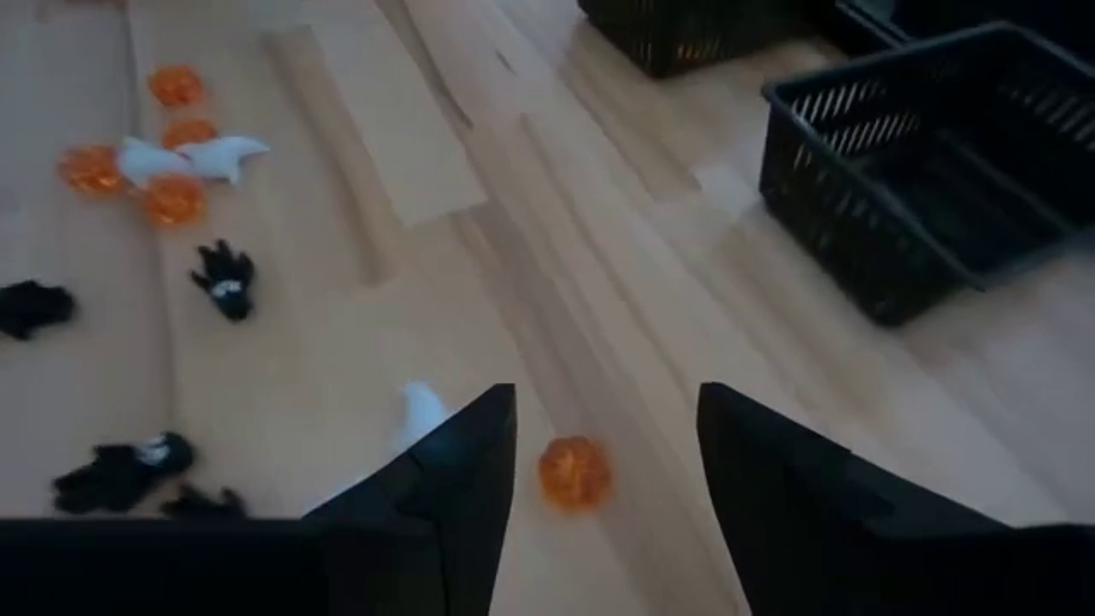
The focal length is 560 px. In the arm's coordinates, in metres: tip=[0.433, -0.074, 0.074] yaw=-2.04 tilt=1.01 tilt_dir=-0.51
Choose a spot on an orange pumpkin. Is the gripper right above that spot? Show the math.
Orange pumpkin: pixel (575, 474)
Spot straight below the gripper: (571, 526)
Offset right in the picture ≈ 0.001 m
Offset up in the picture ≈ 0.015 m
Picture right, in the arm's axes = (cos(yaw), sin(yaw)) = (cos(-2.04), sin(-2.04)) = (-0.452, -0.892)
Picture up, in the arm's axes = (-sin(yaw), cos(yaw)) = (0.892, -0.452)
Move = offset right × picture right + offset up × picture up = 0.001 × (-0.452, -0.892) + 0.015 × (0.892, -0.452) = (0.013, -0.008) m
New position = tip + move = (0.433, -0.074) + (0.013, -0.008) = (0.446, -0.082) m
Distance to move = √(0.013² + (-0.008)²) = 0.015 m
Lined up (within 0.02 m)? 0.015 < 0.02, so yes
